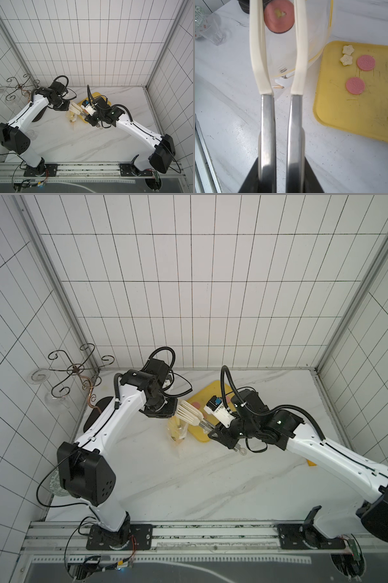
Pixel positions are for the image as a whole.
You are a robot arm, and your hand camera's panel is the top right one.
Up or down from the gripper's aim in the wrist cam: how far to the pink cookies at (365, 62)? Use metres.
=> Up by 0.012 metres.
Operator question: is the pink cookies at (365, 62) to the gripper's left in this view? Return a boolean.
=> False
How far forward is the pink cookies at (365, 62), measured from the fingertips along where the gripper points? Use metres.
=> About 0.253 metres.
